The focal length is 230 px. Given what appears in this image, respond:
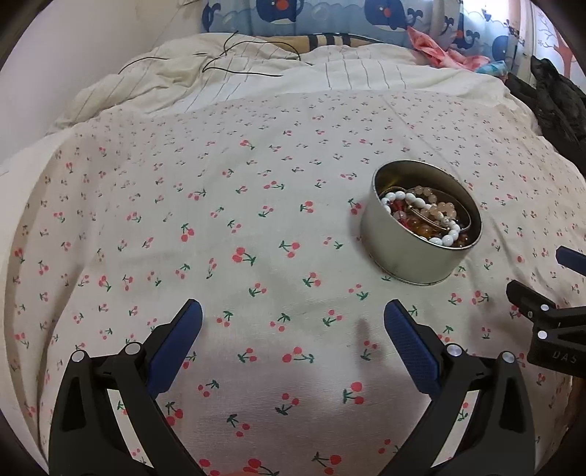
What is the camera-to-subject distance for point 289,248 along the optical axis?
171 millimetres

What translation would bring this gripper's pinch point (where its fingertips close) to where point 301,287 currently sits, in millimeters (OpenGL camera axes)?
(7, 1, -21)

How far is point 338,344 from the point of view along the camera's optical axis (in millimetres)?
127

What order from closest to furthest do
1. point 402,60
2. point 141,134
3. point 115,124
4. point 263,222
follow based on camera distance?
1. point 263,222
2. point 115,124
3. point 141,134
4. point 402,60

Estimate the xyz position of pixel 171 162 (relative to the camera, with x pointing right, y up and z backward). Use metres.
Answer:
(-0.153, 0.098, -0.248)

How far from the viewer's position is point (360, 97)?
35.5 centimetres

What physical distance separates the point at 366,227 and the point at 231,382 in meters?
0.14

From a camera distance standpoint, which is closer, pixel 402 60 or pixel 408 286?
pixel 408 286

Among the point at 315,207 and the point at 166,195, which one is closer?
the point at 315,207

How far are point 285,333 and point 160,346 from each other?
3.26 inches

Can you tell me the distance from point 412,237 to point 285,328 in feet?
0.32

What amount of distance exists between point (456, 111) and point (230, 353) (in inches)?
22.33

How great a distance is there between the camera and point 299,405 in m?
0.10

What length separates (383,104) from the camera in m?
0.34

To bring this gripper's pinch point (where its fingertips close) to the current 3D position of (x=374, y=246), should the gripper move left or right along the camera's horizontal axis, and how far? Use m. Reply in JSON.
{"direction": "right", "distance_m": 0.061}

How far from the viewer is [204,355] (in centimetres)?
12.8

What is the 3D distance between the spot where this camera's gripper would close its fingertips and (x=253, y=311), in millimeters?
33

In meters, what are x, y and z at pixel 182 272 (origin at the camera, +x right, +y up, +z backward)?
(-0.089, -0.028, -0.168)

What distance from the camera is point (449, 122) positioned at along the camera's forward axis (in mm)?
308

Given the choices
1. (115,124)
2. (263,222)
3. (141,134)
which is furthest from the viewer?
(141,134)

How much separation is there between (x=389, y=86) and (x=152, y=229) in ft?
2.02

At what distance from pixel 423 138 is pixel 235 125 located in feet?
0.93

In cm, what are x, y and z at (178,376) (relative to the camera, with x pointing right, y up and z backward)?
(-7.4, -9.0, -11.4)

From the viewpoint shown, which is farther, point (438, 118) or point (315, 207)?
point (438, 118)

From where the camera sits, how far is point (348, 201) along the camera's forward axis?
0.20 m

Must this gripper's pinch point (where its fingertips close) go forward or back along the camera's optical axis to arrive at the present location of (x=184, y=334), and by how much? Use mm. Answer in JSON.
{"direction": "back", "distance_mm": 40}

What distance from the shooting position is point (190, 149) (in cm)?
26.7
